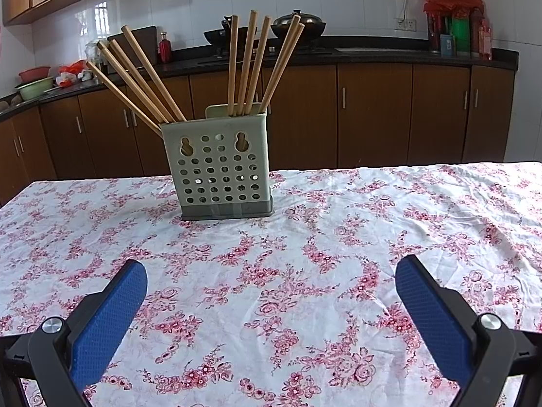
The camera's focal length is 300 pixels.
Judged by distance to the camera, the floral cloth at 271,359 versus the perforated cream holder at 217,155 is closer.
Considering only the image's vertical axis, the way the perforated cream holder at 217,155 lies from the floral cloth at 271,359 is up.
